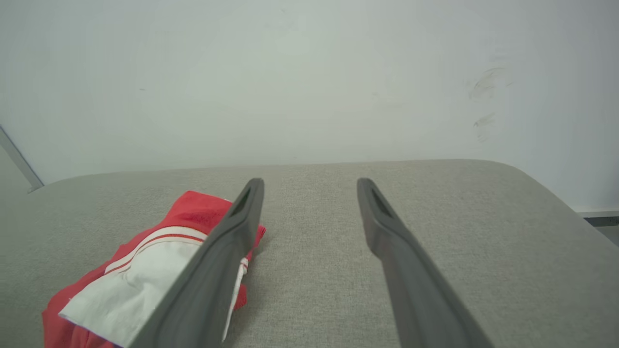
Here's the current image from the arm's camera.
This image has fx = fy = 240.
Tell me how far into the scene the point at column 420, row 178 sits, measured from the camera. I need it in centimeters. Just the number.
41
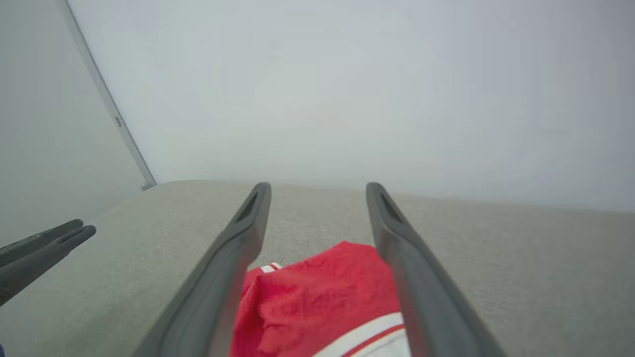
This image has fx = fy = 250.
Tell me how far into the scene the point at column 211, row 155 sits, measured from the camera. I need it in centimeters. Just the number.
80
